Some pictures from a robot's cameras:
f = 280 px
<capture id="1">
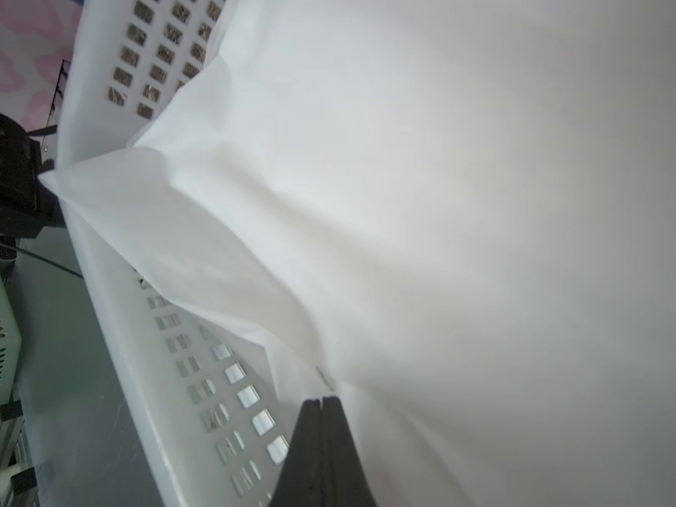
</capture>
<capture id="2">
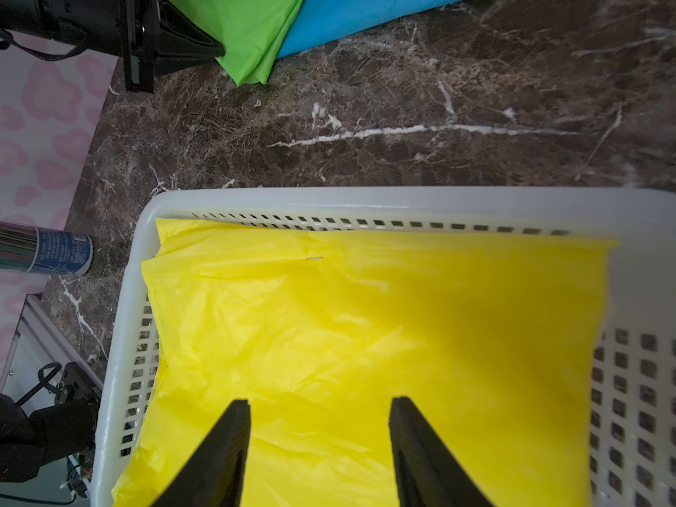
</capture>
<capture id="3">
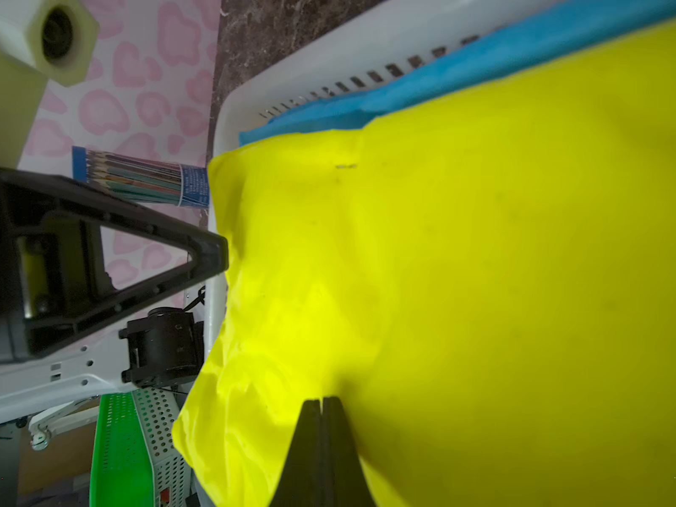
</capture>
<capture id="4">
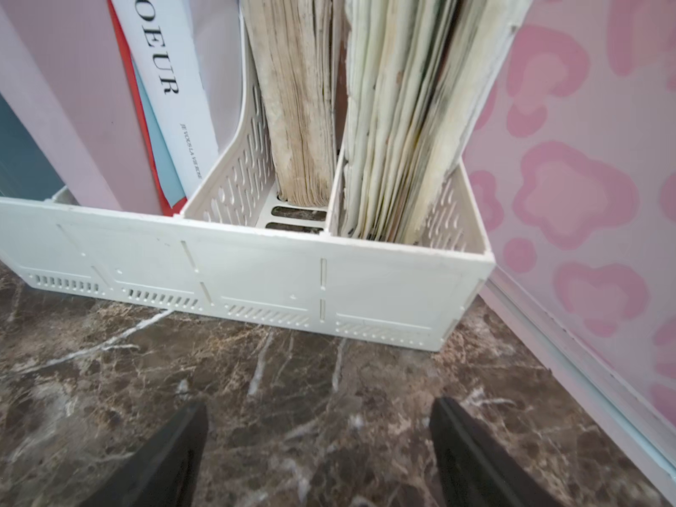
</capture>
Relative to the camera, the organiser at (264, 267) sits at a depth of 6.4 inches.
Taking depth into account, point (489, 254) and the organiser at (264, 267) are 4.6 inches apart.
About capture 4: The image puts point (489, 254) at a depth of 5.6 inches.
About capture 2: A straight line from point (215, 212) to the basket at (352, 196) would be 4.5 inches long.
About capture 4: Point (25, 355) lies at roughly 7.1 inches from the camera.
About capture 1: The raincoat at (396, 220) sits 4.7 inches from the camera.
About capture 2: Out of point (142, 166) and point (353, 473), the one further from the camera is point (142, 166).
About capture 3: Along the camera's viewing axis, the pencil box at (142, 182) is 15.5 inches out.
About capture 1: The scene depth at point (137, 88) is 6.5 inches.
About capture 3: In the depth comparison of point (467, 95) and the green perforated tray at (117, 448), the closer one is point (467, 95).
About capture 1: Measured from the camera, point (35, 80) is 16.4 inches away.
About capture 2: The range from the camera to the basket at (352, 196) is 6.4 inches.
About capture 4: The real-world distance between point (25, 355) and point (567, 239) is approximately 17.0 inches.
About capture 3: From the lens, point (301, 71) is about 5.4 inches away.
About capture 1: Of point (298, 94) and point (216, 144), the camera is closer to point (298, 94).
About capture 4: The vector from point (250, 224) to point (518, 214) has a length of 10.3 inches.
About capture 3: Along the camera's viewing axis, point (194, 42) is 20.2 inches out.
